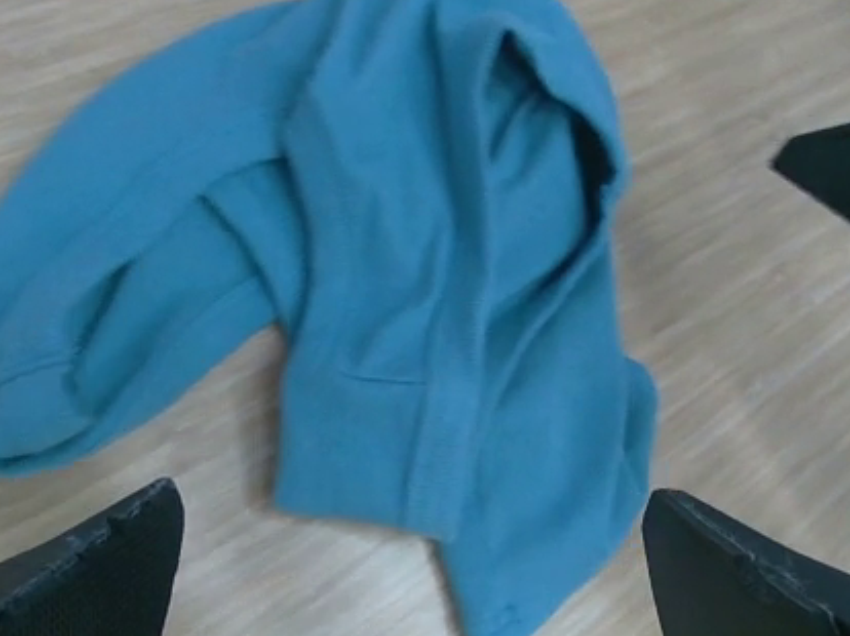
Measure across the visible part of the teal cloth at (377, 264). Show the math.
Real span ~ 24.0 cm
Endpoints: (51, 137), (642, 368)
Apparent span = sqrt((642 - 51)**2 + (368 - 137)**2) = 635 px
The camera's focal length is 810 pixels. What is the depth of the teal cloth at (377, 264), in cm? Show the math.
Distance = focal length * real span / apparent span = 810 * 24.0 / 635 = 30.6 cm
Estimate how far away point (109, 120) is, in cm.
27.4
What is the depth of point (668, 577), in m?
0.134
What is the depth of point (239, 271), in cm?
29.3
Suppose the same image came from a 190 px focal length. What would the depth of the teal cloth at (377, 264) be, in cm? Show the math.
Distance = focal length * real span / apparent span = 190 * 24.0 / 635 = 7.2 cm
